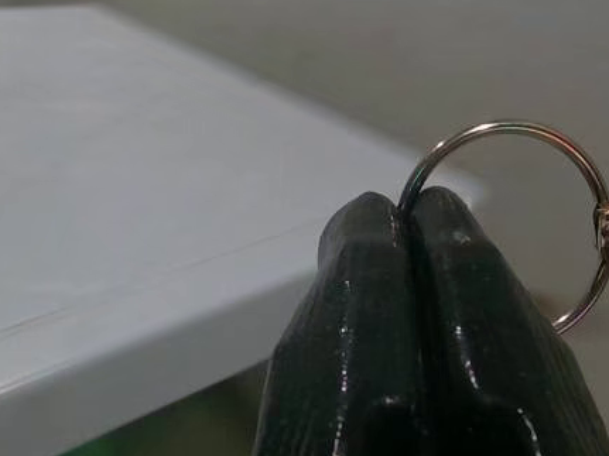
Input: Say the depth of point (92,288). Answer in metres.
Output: 0.270 metres
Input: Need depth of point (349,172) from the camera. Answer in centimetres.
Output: 39.4 centimetres
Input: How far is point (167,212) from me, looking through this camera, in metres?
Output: 0.336 metres
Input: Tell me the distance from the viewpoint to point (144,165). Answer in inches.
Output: 15.5 inches
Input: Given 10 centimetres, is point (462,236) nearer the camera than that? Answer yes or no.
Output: Yes
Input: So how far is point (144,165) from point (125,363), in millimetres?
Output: 186 millimetres
